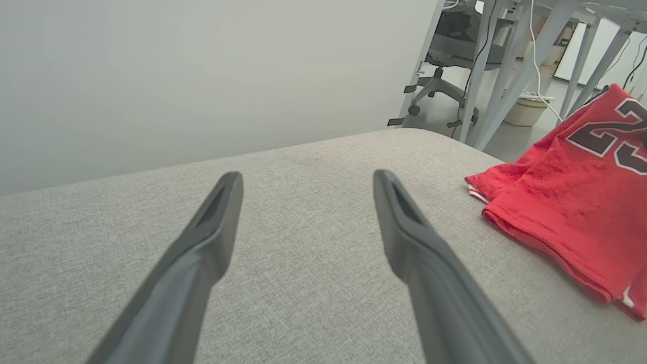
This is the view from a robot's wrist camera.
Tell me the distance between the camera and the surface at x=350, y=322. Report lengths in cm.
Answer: 22.1 cm
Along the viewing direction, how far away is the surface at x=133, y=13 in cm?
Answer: 35.1 cm
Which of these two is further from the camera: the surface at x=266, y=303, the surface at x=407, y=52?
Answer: the surface at x=407, y=52
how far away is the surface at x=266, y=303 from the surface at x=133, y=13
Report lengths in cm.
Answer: 36.0 cm
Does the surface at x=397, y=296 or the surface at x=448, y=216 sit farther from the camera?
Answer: the surface at x=448, y=216
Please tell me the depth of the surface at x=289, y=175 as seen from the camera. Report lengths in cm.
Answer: 35.6 cm
